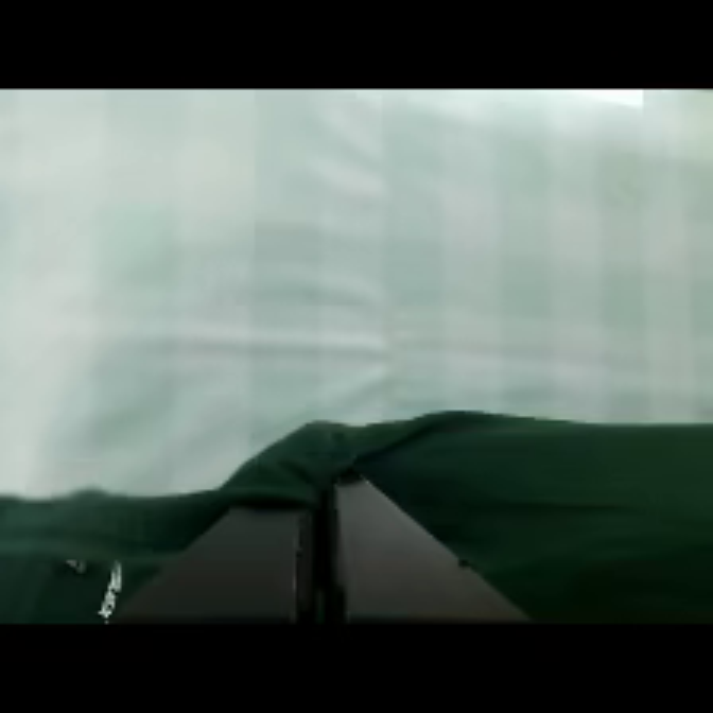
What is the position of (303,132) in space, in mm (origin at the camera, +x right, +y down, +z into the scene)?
(-16, -130, 420)

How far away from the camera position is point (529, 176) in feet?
1.560

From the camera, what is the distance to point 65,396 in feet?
1.172

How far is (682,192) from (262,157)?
30.0 centimetres

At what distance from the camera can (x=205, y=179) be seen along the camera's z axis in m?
0.396

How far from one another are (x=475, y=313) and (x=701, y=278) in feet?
0.613

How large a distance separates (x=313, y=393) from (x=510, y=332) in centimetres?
13.3

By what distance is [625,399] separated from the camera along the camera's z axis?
19.12 inches

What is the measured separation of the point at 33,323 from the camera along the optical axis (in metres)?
0.356

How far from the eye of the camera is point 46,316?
35.9cm

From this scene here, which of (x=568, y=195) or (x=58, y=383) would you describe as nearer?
(x=58, y=383)

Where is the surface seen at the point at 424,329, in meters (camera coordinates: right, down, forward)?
(0.053, -0.022, 0.435)

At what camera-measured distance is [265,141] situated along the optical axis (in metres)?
0.411

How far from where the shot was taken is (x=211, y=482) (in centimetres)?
37.9

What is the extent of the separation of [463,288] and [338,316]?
0.083 metres

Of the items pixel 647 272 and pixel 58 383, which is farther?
pixel 647 272

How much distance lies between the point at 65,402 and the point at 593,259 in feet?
1.087

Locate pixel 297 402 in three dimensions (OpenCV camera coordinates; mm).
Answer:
(-18, 18, 400)

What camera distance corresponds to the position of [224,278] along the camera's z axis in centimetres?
39.3

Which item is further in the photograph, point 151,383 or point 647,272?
point 647,272

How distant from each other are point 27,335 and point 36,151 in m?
0.089
